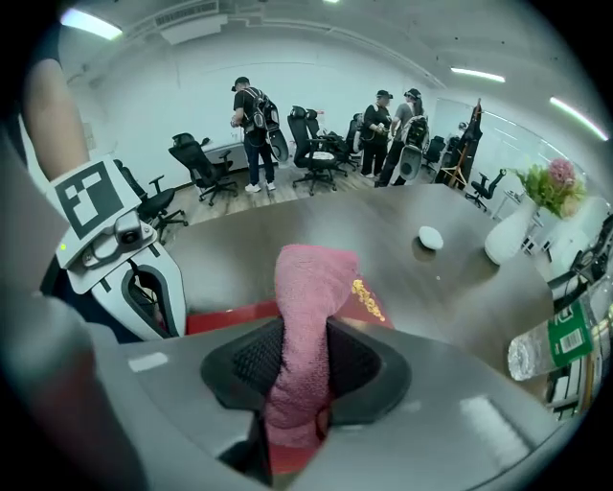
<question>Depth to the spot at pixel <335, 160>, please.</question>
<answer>Approx. 1785 millimetres.</answer>
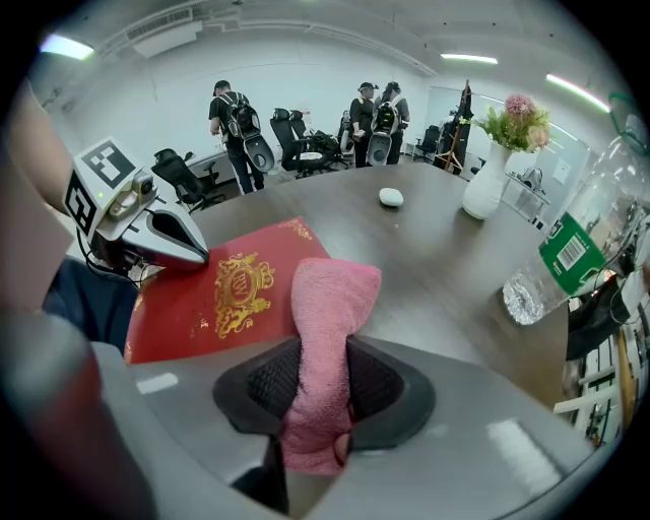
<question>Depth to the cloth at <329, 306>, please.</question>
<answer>Approx. 104 millimetres.</answer>
